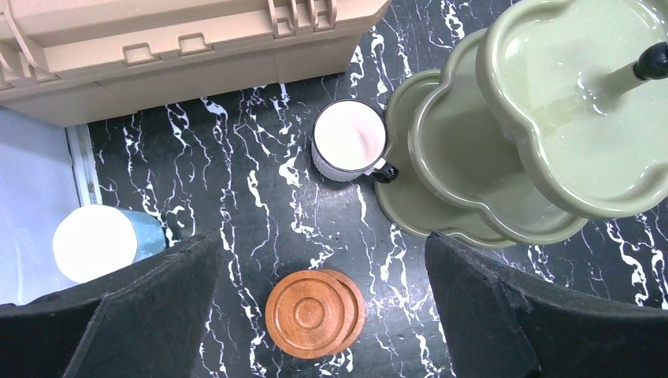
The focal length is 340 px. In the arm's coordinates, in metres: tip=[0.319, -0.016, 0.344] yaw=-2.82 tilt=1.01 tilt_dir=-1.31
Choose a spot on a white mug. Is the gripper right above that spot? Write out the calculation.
White mug: at (349, 142)
Spot straight below the gripper: (303, 235)
Offset right in the image ≈ 0.049 m
Offset up in the image ≈ 0.107 m
Image right, in the arm's axes = (cos(yaw), sin(yaw)) = (cos(-2.82), sin(-2.82)) = (-0.949, -0.316)
Image up, in the arm's axes = (-sin(yaw), cos(yaw)) = (0.316, -0.949)
Move = offset right · image right + offset up · image up = 0.049 · (-0.949, -0.316) + 0.107 · (0.316, -0.949) = (-0.013, -0.117) m
New position = tip + move = (0.319, -0.016) + (-0.013, -0.117) = (0.306, -0.133) m
Distance to move = √((-0.013)² + (-0.117)²) = 0.118 m
Lined up (within 0.02 m)? 0.118 ≥ 0.02, so no
